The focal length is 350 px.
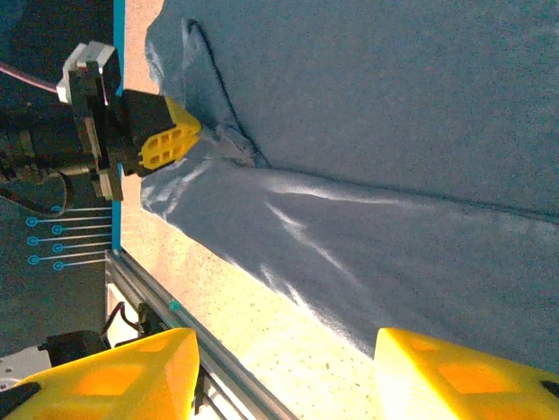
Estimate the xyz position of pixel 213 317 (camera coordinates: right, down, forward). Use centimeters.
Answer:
(-7.6, 12.2, 40.1)

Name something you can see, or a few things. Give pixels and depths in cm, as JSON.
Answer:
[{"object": "metal rail", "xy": [181, 319], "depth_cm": 46.8}, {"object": "blue cloth", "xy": [378, 112], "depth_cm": 22.4}]

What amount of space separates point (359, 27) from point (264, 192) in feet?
0.489

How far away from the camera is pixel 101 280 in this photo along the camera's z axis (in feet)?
2.435

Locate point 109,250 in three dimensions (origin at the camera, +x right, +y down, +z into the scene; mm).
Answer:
(-355, 84, 730)

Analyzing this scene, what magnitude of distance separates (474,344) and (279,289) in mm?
157

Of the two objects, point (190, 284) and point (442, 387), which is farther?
point (190, 284)

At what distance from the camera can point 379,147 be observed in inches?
8.87

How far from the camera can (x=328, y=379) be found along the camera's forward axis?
10.66 inches

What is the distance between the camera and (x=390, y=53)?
216mm

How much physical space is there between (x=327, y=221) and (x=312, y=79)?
10.7cm

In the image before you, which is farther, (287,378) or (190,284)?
(190,284)

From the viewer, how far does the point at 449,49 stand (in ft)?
0.619

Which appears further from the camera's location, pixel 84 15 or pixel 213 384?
pixel 84 15

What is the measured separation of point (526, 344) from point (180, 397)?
0.170 m

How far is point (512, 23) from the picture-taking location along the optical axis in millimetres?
166

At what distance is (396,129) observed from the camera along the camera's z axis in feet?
0.706

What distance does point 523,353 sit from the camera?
17.0cm
